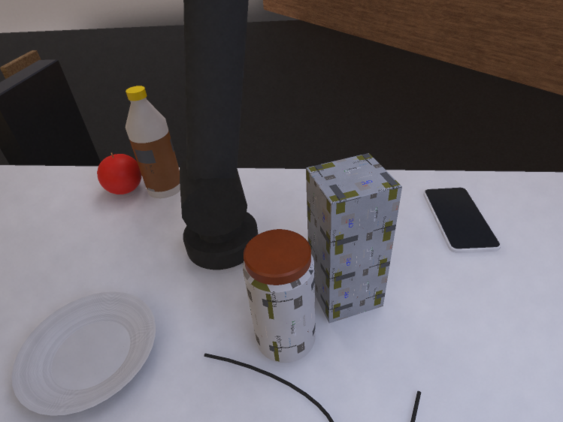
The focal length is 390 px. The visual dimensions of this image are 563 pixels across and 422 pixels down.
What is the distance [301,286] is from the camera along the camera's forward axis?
382 mm

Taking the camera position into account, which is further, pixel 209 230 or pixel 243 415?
pixel 209 230

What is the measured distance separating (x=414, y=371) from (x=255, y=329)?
18.6 cm

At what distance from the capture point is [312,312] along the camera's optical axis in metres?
0.428

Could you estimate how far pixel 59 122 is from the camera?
1536mm

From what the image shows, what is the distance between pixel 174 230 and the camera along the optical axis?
0.660 meters

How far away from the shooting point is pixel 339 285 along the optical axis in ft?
1.505

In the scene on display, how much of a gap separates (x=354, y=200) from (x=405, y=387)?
21.8 centimetres

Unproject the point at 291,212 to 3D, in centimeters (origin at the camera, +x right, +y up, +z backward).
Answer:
(1.7, -0.2, -67.9)

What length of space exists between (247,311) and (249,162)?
1.769 meters

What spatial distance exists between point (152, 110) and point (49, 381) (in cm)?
42.2

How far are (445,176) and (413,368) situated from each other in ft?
1.330

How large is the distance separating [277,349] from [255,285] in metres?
0.102

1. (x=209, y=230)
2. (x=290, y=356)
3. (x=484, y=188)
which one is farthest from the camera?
(x=484, y=188)

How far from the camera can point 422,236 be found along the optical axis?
0.613m

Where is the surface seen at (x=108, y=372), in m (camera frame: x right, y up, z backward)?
(-0.205, -0.191, -0.462)

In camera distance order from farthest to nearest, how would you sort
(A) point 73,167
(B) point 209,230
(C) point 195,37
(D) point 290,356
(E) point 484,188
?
(A) point 73,167, (E) point 484,188, (B) point 209,230, (D) point 290,356, (C) point 195,37

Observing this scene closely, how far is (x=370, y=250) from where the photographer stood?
0.438 m

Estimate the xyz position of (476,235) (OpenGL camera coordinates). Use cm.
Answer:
(29.3, -3.7, -59.5)

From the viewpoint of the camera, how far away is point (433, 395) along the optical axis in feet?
1.383

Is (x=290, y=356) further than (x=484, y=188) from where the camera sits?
No

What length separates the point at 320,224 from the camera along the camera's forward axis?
1.410ft
